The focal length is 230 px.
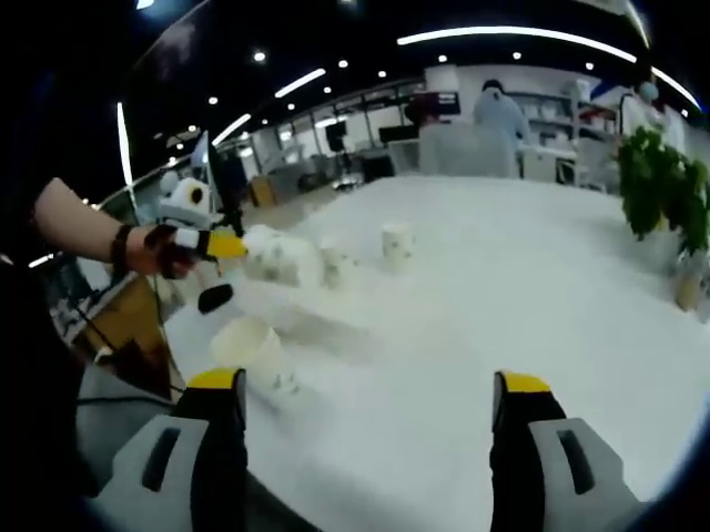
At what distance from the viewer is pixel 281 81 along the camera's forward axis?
3.311 m

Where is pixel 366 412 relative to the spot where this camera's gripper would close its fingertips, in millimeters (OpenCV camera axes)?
(-11, 90, 81)

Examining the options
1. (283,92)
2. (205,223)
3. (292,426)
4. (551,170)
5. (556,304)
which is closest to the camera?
(292,426)

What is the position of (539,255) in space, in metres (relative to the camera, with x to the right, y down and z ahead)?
(0.333, -0.028, 0.365)

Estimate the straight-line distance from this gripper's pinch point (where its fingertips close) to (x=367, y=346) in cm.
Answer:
16.5

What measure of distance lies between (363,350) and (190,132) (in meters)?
5.845

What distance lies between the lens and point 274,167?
5072 millimetres

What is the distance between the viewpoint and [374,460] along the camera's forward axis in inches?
6.39

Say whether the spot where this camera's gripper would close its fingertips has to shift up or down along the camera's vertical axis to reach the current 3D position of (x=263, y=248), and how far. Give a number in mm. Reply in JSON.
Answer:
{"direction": "up", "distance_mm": 78}

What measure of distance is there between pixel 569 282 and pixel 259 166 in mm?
6114

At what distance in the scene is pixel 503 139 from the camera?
0.844 meters

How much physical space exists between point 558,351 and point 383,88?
565.6cm

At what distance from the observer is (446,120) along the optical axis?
2.417m

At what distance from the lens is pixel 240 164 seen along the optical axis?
4.784 metres

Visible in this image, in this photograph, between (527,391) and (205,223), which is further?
(205,223)

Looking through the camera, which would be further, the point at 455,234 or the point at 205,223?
the point at 455,234

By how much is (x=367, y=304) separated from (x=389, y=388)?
0.498 ft

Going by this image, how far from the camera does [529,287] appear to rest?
305mm

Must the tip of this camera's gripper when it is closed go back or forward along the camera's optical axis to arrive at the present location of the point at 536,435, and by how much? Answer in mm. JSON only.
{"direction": "back", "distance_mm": 81}

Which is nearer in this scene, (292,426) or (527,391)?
(527,391)

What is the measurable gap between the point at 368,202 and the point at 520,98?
15.056ft

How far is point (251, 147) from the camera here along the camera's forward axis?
470.7cm

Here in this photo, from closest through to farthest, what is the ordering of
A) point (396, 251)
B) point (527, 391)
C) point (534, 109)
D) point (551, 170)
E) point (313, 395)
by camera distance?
1. point (527, 391)
2. point (313, 395)
3. point (396, 251)
4. point (551, 170)
5. point (534, 109)

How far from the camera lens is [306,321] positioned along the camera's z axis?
0.349 meters

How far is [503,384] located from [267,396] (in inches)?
8.74

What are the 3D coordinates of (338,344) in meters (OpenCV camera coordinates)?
(-0.036, 0.098, 0.300)

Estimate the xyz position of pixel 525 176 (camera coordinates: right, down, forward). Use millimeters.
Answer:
(1772, -1041, 2050)
